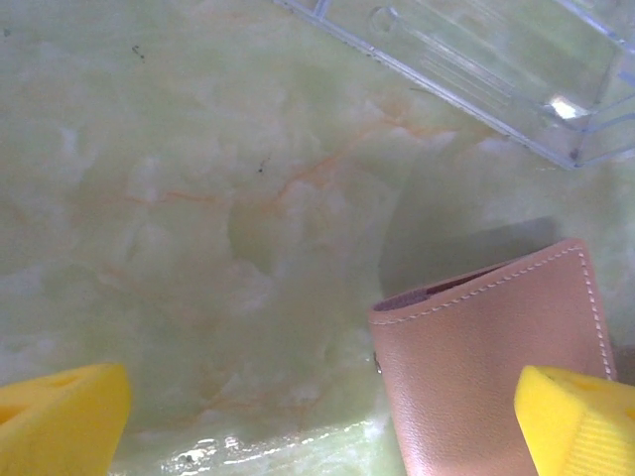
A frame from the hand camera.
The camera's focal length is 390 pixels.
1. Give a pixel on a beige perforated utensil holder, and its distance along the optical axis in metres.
No beige perforated utensil holder in view.
2. What is the full left/right, up/down, forward/back move of the jaws toward the holder at 486,368 (metres)? Count right and up and forward as positive.
(0.045, -0.010, 0.007)
